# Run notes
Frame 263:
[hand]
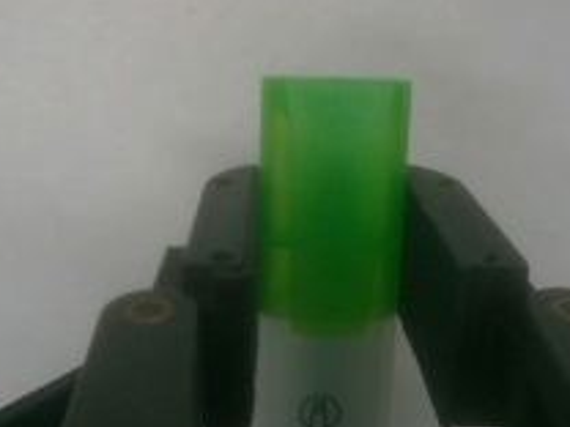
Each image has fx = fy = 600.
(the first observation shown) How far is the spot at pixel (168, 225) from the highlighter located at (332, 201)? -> Just about 75 mm.
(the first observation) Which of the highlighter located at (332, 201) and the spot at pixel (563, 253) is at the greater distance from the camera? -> The farther one is the spot at pixel (563, 253).
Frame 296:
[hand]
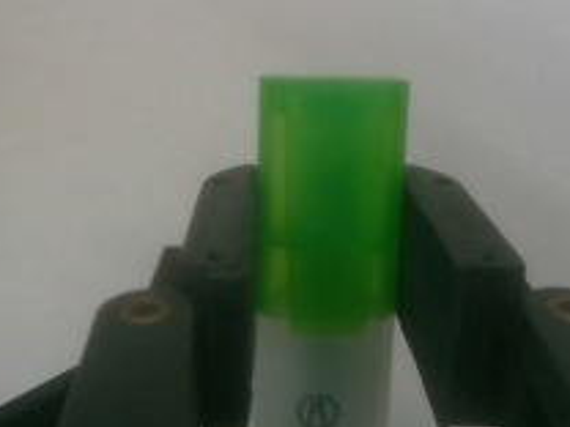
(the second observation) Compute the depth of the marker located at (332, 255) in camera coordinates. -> About 93 mm.
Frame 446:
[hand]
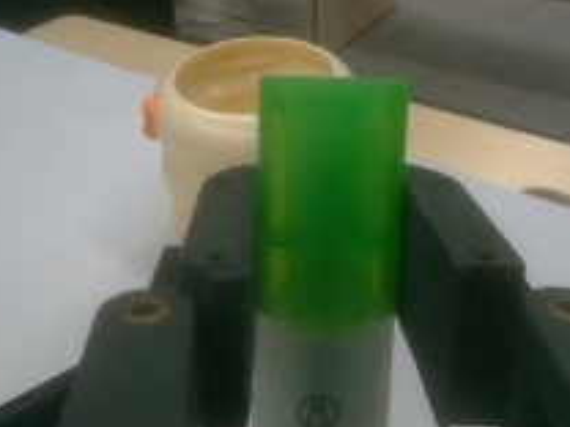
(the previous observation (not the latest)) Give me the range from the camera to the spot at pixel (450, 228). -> Somewhere near 83 mm.
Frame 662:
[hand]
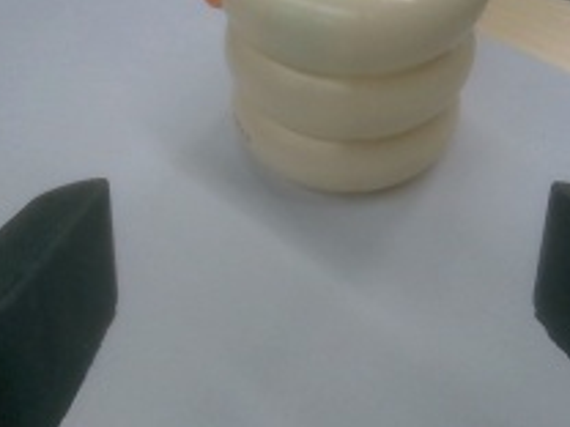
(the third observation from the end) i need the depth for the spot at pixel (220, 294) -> Approximately 73 mm.
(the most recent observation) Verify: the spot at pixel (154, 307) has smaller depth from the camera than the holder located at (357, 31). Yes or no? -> No
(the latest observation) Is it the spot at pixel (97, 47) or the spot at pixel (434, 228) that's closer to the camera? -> The spot at pixel (434, 228), by the look of it.
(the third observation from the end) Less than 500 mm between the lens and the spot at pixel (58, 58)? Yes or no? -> Yes
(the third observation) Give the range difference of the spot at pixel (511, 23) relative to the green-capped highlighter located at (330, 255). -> Looks like 2067 mm.
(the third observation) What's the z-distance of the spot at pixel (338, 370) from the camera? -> I'd estimate 96 mm.
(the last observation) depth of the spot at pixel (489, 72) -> I'd say 319 mm.
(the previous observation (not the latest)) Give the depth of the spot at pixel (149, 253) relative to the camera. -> Approximately 344 mm.
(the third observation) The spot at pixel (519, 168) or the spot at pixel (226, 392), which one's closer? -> The spot at pixel (226, 392).
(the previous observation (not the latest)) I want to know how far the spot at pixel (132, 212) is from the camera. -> Its depth is about 371 mm.
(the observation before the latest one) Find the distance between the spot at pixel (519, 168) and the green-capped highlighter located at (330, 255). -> Just about 376 mm.
